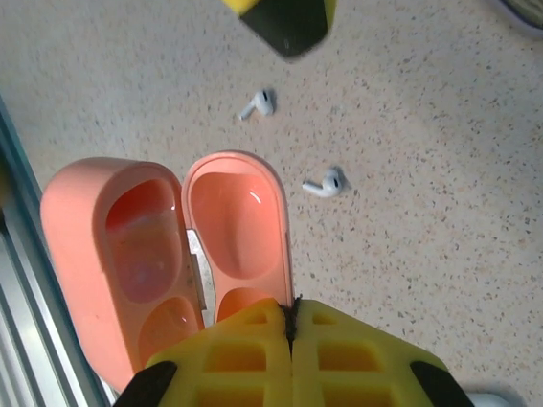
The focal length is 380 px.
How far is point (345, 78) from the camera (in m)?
0.320
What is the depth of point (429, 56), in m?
0.306
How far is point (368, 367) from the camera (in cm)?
7.0
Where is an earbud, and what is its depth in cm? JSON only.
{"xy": [330, 187], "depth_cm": 29.2}
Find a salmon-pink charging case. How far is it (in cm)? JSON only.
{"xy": [116, 215], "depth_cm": 7.3}
